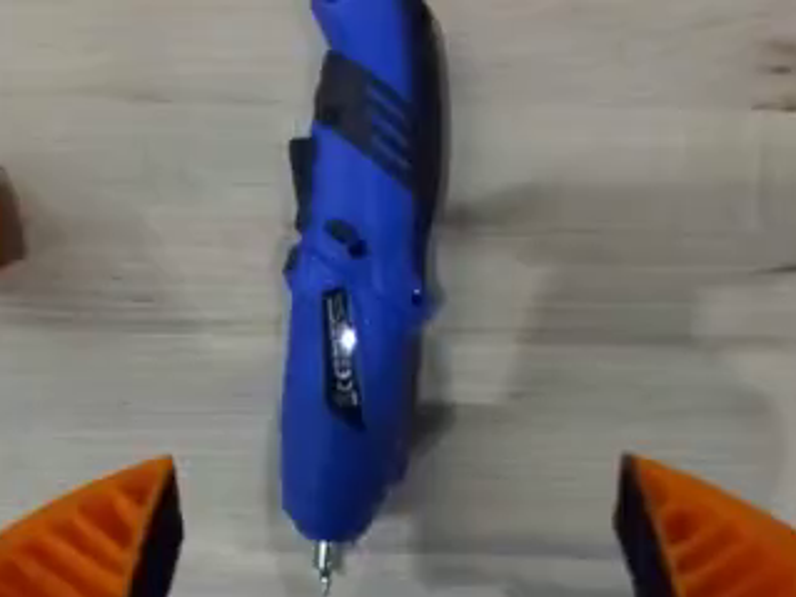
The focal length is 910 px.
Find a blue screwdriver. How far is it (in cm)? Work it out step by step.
Position in the image: (368, 158)
Opposite edges: (289, 293), (434, 299)
Size in pixels = sqrt((434 - 289)**2 + (299 - 293)**2) = 145 px
True size ~ 5.3 cm
Depth = focal length * true size / size in pixels = 910 * 5.3 / 145 = 33.3 cm
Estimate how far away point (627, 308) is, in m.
0.364
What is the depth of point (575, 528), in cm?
37.8
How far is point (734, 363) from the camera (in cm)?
36.5
